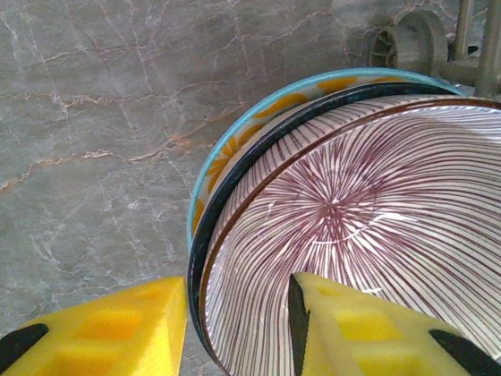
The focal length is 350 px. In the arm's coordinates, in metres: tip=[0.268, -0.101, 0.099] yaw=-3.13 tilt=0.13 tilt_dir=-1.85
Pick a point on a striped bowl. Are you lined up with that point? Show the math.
Striped bowl: pixel (391, 201)
Going straight down, the gripper lands at: (228, 174)
Gap right in the picture ≈ 0.065 m
Gap up in the picture ≈ 0.000 m
Picture right, in the arm's axes = (cos(yaw), sin(yaw)) = (cos(-3.13), sin(-3.13)) = (-1.000, -0.012)
Picture up, in the arm's axes = (-sin(yaw), cos(yaw)) = (0.012, -1.000)
Move = gap right × picture right + gap up × picture up = 0.065 × (-1.000, -0.012) + 0.000 × (0.012, -1.000) = (-0.065, -0.001) m
Target = tip + move = (0.268, -0.101) + (-0.065, -0.001) = (0.203, -0.102) m
Length of the move = √((-0.065)² + (-0.001)²) = 0.065 m
Lined up (within 0.02 m)? 0.065 ≥ 0.02, so no
